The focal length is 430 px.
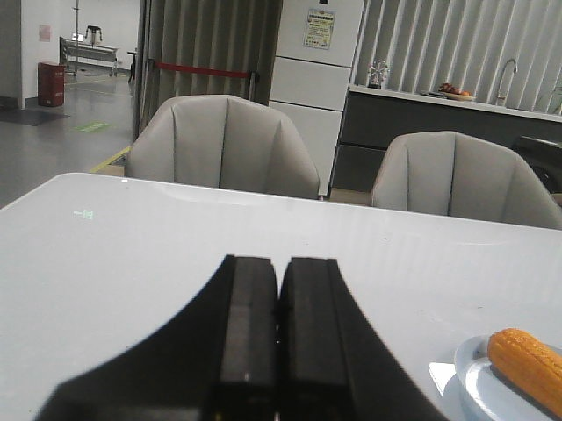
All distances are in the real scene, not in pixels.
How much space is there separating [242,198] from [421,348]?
49.5 centimetres

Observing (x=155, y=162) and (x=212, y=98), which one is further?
(x=212, y=98)

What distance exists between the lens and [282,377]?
7.4 centimetres

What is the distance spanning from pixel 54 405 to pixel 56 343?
0.39 meters

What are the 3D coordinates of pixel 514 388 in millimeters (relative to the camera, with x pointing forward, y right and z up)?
(427, 229, -194)

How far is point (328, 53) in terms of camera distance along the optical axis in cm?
319.5

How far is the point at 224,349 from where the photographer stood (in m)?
0.08

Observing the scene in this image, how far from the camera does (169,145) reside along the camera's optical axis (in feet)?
3.65

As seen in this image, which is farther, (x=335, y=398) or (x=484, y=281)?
(x=484, y=281)

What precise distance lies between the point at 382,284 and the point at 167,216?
0.37m

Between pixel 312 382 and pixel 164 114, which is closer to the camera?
pixel 312 382

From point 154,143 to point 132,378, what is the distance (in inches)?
41.60

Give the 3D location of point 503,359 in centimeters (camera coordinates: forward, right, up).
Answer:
(43.3, 22.1, -16.8)

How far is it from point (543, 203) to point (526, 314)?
57.8 cm

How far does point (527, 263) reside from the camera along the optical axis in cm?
76.7

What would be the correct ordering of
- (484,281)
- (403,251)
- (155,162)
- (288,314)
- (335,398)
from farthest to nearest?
(155,162) > (403,251) > (484,281) > (288,314) > (335,398)

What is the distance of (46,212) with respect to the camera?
26.34 inches

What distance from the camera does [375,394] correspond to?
2.76 inches

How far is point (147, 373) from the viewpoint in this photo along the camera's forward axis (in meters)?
0.07

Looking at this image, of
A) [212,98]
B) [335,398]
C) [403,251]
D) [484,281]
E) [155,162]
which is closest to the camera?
[335,398]

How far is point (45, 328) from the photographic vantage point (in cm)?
41.1

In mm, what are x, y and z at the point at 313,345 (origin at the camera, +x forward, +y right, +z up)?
(81, 6, -29)

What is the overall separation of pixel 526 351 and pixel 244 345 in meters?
0.44
